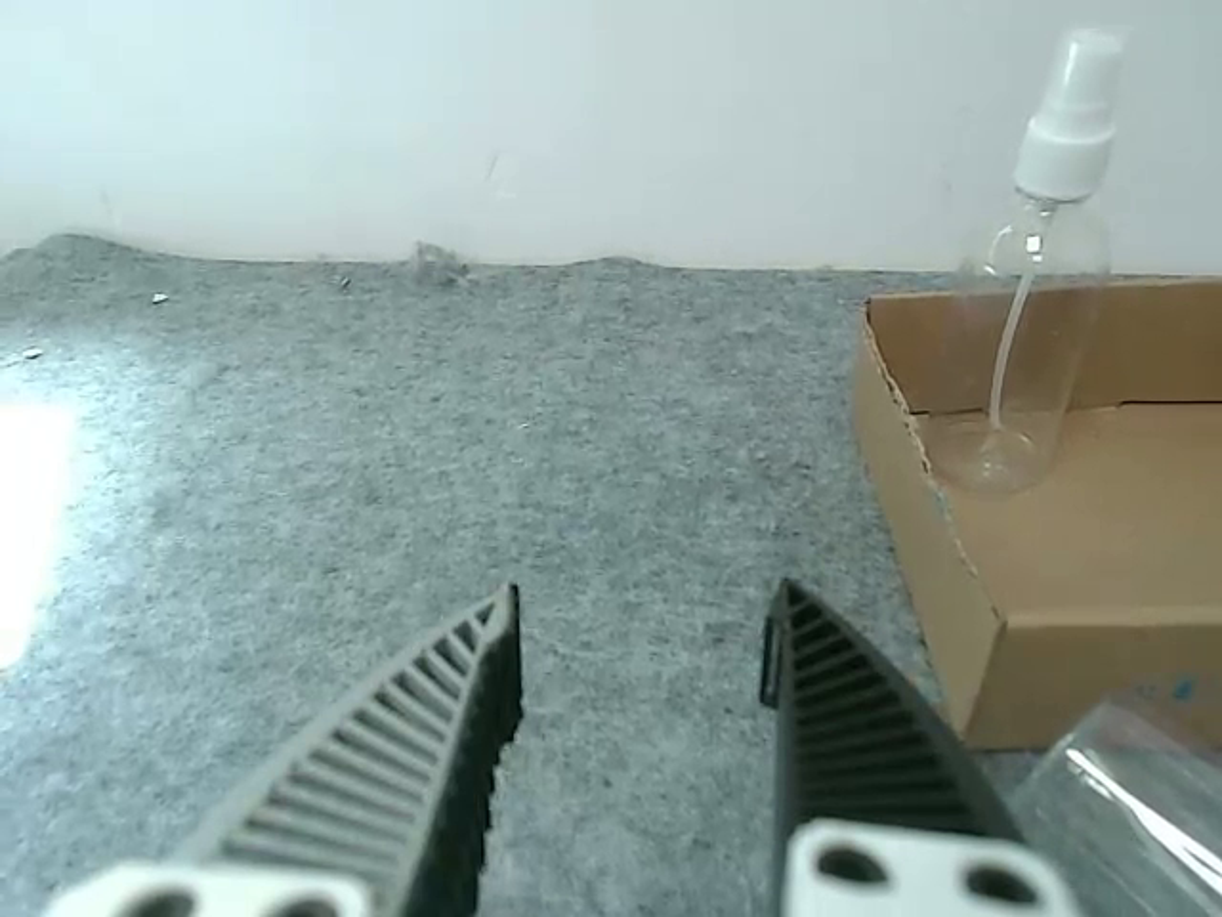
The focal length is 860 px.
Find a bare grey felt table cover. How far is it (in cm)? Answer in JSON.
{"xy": [384, 423], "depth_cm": 45.2}
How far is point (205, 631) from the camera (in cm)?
35.1
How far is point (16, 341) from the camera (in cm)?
53.1
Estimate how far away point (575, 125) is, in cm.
53.5
